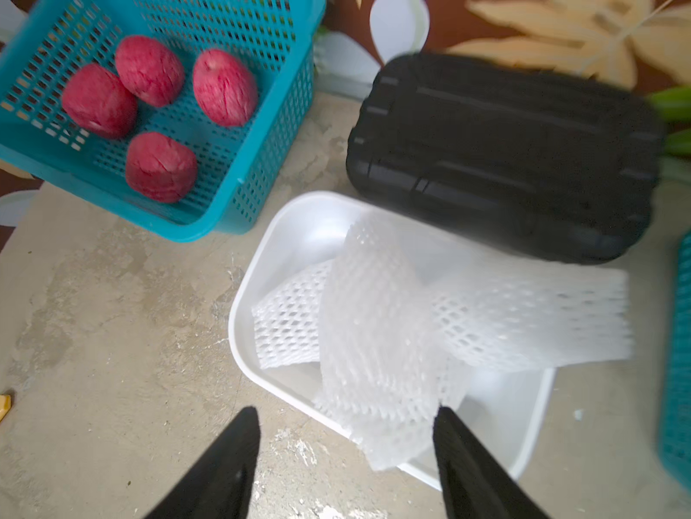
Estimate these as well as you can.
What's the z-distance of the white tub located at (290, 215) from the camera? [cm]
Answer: approximately 27.0 cm
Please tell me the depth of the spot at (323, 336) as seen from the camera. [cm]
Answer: approximately 21.3 cm
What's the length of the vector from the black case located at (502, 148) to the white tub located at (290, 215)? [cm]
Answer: approximately 19.1 cm
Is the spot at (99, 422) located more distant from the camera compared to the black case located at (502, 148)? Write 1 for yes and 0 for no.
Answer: 1
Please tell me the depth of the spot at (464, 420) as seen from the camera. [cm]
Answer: approximately 25.4 cm
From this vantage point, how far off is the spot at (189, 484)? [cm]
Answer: approximately 6.4 cm
